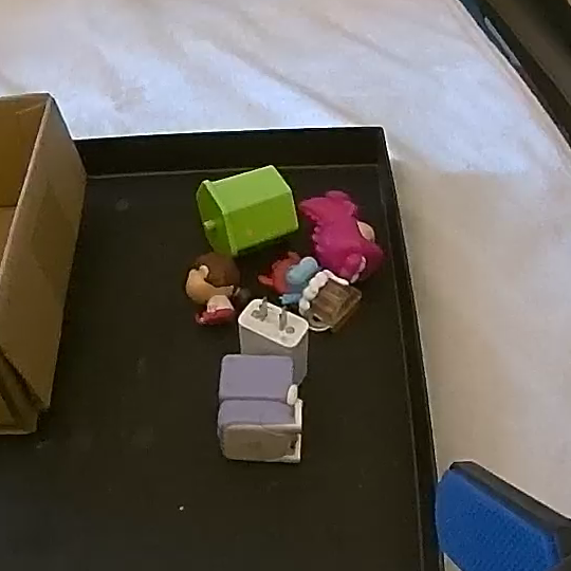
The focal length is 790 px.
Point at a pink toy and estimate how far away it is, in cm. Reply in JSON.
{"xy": [344, 243], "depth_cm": 47.0}
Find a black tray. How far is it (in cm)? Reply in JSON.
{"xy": [114, 526], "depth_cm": 39.6}
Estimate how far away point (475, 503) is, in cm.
10.7
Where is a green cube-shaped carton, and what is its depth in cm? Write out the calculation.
Location: (243, 210)
Edge pixels: (202, 223), (292, 201)
Size in pixels = √((292 - 202)² + (223 - 201)²) = 93 px
Physical size ≈ 5.9 cm
Depth = focal length × physical size / size in pixels = 790 × 5.9 / 93 = 50.1 cm
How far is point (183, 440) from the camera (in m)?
0.427
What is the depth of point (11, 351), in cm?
38.7
